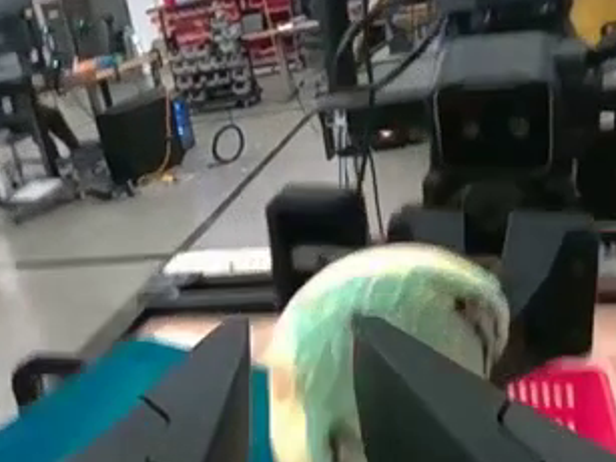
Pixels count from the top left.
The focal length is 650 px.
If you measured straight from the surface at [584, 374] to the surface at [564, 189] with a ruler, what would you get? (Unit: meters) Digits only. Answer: 0.21
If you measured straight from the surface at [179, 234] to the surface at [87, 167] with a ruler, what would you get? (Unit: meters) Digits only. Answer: 1.70
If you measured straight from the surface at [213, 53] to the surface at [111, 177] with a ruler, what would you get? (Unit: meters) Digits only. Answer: 1.66
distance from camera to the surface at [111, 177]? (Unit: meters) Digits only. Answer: 4.50
